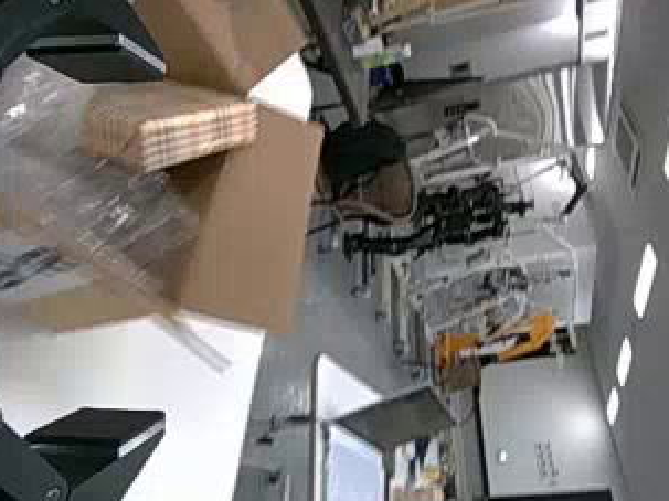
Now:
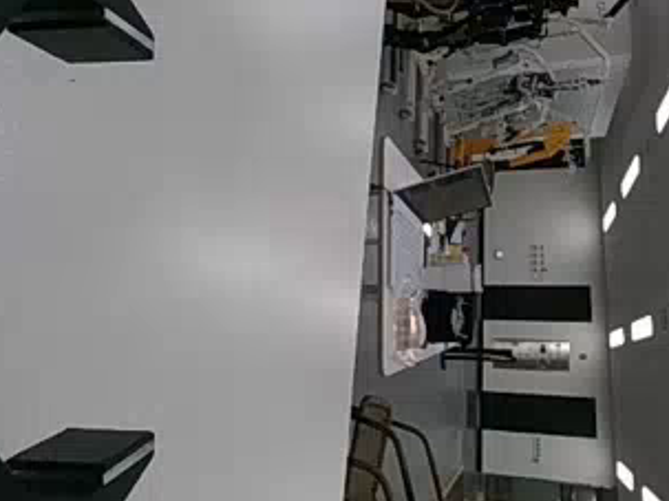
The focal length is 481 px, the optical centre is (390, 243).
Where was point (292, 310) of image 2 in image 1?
out of view
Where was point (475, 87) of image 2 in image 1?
[451, 284]
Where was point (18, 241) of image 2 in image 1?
out of view
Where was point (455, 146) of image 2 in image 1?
[440, 343]
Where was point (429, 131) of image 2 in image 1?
[409, 330]
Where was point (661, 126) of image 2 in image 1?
[641, 312]
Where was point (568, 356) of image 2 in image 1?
out of view
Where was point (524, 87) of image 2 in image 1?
[497, 282]
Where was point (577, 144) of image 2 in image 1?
[562, 333]
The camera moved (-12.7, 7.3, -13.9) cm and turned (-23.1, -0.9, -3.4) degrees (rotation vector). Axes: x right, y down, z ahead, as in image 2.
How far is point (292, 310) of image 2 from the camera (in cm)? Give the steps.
In image 1: out of view, so can't triangulate
Depth ≈ 45.1 cm
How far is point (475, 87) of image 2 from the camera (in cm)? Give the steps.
In image 1: (451, 284)
Lens distortion: small
With the camera's turn undone = (451, 284) rotated by (23.1, 0.9, 3.4) degrees = (465, 89)
Parallax in x = 465 - 475 = -10 px
Pixels from centre = 465 - 390 = 75 px
Depth = (focal length · move right - pixels from centre · move ahead) / parallax = (481 · (-12.7) - 75 · (-13.9)) / (-10) = (-6108.7 - (-1042.5)) / (-10) = -5066.2 / (-10) = 506.6 cm
